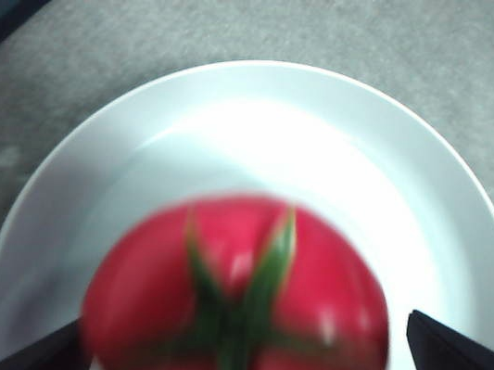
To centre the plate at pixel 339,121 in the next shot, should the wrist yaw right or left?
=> right
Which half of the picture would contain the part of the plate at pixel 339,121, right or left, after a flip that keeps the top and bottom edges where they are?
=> left
